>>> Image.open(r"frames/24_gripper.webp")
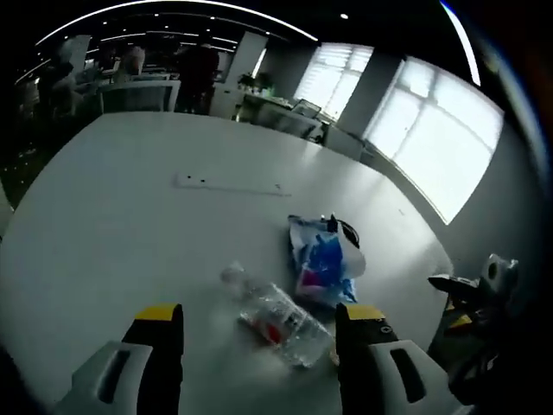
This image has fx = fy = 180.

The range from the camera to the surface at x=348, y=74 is 232 cm.
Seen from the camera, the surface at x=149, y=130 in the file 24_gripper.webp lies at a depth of 48 cm.
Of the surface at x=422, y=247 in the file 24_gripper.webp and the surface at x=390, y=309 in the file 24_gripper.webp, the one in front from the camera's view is the surface at x=390, y=309 in the file 24_gripper.webp.
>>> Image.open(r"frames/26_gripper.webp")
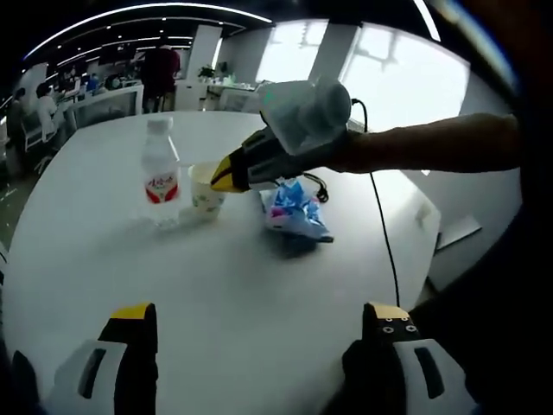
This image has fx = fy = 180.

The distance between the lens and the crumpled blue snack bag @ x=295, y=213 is 31 cm.
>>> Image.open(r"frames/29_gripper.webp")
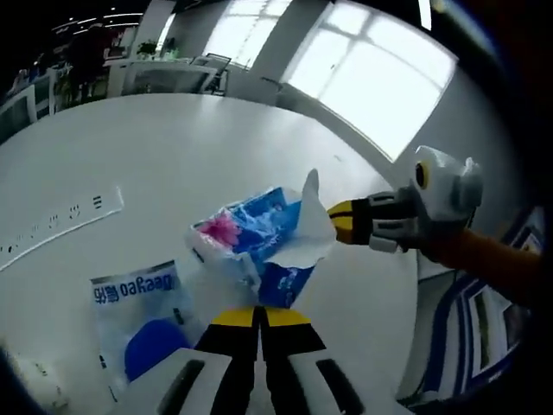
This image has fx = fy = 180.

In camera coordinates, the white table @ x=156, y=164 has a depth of 28 cm.
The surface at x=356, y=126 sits 179 cm from the camera.
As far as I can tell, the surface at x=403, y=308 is 30 cm from the camera.
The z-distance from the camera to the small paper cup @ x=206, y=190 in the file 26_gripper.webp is 28 cm.
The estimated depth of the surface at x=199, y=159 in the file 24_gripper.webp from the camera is 44 cm.
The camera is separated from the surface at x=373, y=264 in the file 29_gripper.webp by 35 cm.
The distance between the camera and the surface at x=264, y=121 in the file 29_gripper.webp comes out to 59 cm.
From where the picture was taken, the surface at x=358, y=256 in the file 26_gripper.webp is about 34 cm away.
